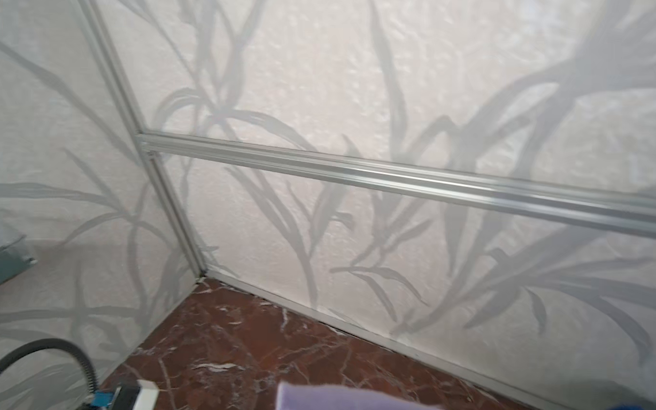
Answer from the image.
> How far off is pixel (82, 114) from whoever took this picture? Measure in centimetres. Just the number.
65.9
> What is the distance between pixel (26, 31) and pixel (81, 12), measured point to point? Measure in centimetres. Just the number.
9.8
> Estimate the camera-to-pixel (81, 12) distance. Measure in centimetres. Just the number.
62.2
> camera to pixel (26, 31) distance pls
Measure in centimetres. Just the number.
56.8
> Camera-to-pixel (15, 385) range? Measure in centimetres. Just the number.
61.6
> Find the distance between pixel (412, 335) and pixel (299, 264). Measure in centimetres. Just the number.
28.6
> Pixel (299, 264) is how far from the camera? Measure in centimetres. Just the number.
74.9
